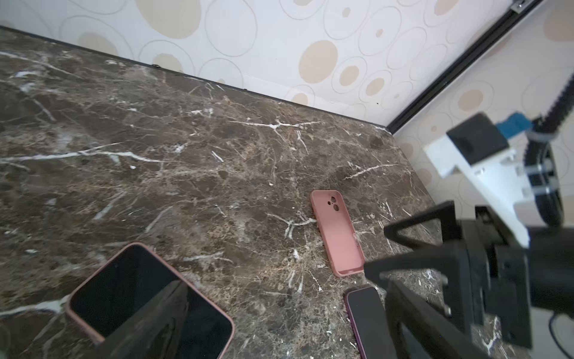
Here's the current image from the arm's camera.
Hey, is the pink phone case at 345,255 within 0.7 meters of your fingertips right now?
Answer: Yes.
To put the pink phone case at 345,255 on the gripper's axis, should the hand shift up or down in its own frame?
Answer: Down.
